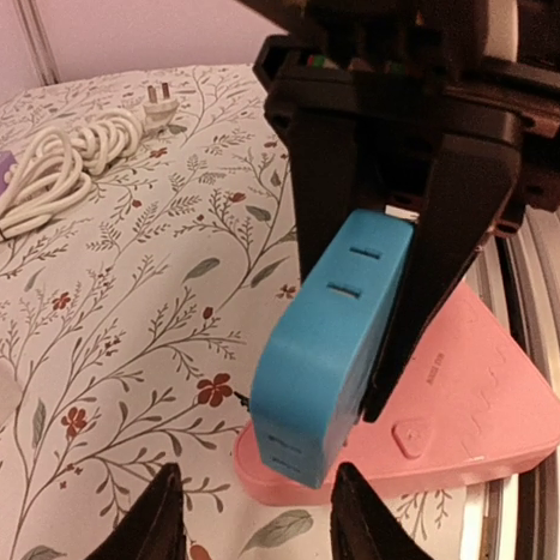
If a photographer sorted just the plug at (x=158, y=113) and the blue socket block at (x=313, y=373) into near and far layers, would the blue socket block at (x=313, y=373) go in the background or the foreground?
The foreground.

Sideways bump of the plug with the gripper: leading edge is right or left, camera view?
Left.

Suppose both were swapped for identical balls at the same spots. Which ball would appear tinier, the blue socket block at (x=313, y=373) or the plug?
The plug.

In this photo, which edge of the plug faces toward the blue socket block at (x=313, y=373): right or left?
Right.

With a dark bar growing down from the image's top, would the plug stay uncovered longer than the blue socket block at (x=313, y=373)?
No.

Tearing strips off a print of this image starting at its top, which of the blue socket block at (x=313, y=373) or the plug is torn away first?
The plug.

